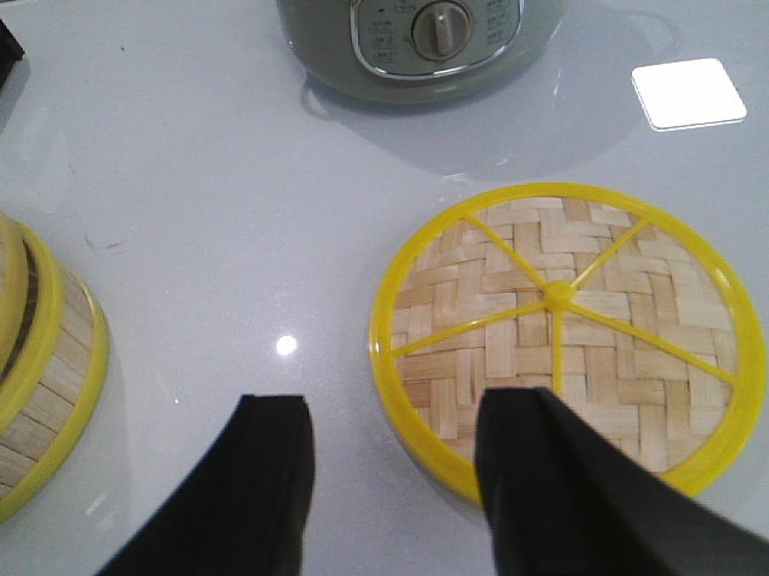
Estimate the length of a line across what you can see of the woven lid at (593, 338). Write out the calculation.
True size ≈ 21.5 cm
Edge pixels: (370, 346), (759, 333)
Apparent size = √((759 - 370)² + (346 - 333)²) = 389 px
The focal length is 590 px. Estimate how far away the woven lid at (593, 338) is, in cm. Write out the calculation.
Depth = focal length · true size / apparent size = 590 · 21.5 / 389 = 32.6 cm
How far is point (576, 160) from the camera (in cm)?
44.3
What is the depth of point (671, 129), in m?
0.448
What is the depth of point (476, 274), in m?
0.356
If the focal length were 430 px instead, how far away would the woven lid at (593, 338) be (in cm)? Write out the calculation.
Depth = focal length · true size / apparent size = 430 · 21.5 / 389 = 23.8 cm
